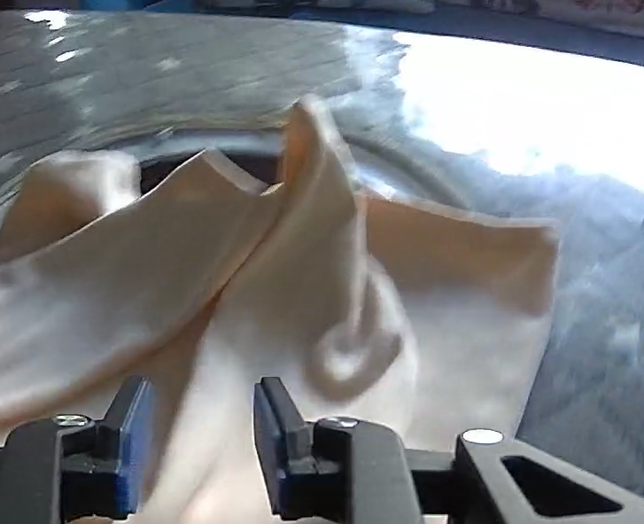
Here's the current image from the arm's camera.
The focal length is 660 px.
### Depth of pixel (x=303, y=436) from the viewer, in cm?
That's 10.1 centimetres.

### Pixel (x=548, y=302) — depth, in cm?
30.5 centimetres, roughly.

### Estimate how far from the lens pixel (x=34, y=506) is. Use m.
Estimated at 0.068 metres.

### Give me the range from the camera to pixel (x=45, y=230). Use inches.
It's roughly 13.6 inches from the lens.

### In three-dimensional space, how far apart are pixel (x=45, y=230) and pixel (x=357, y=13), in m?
Roughly 1.358 metres.

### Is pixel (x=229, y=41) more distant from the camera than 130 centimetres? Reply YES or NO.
NO

